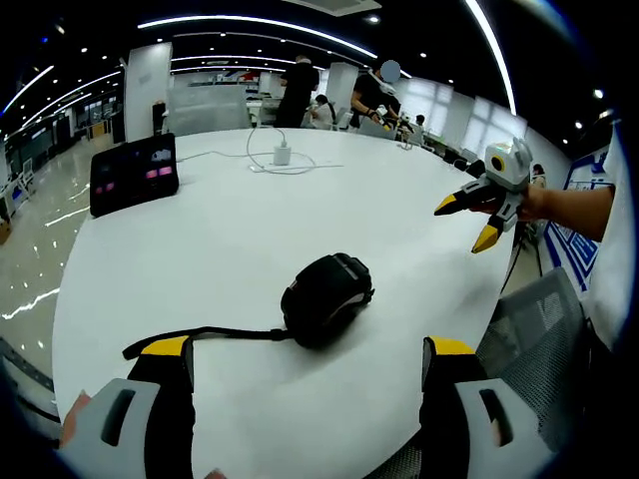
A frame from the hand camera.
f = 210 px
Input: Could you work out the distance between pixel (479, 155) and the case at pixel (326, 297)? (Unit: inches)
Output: Best guess: 238.5 in.
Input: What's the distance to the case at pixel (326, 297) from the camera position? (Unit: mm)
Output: 159 mm, roughly.
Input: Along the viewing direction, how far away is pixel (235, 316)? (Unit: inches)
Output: Roughly 8.2 in from the viewpoint.
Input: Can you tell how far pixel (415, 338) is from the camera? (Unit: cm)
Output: 21.8 cm.
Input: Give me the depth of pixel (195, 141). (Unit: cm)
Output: 71.1 cm, roughly.
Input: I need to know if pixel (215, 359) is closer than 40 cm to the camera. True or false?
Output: true
